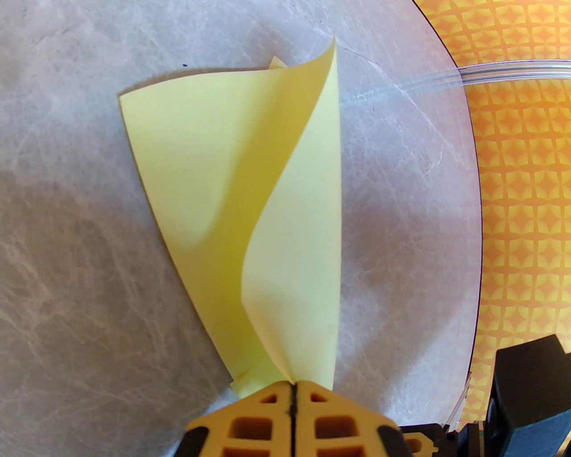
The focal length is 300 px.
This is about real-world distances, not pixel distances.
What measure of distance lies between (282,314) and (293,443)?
0.140ft

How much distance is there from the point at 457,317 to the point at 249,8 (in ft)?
1.32

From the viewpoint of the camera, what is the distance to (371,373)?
0.17 meters

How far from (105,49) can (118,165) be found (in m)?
0.04

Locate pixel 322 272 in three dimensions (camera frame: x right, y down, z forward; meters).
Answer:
(0.013, 0.012, 0.105)

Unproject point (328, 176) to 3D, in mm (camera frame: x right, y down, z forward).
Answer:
(16, -23, 107)

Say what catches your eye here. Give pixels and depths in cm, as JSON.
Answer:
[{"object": "paper plane", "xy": [250, 178], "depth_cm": 9.3}, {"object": "grey marbled tabletop", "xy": [67, 267], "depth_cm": 6.0}]

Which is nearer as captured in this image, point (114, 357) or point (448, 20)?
point (114, 357)

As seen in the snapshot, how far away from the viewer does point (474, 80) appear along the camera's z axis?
512 millimetres

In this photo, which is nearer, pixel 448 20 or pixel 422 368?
pixel 422 368

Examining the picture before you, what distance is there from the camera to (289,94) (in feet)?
0.33

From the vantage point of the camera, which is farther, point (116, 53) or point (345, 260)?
point (345, 260)

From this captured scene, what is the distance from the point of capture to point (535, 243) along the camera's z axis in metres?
0.47

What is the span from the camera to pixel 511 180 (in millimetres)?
502

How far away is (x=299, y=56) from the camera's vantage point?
0.12 m

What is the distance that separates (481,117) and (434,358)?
57.0 cm

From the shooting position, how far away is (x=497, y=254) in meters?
0.54

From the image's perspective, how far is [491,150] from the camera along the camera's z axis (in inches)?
20.77
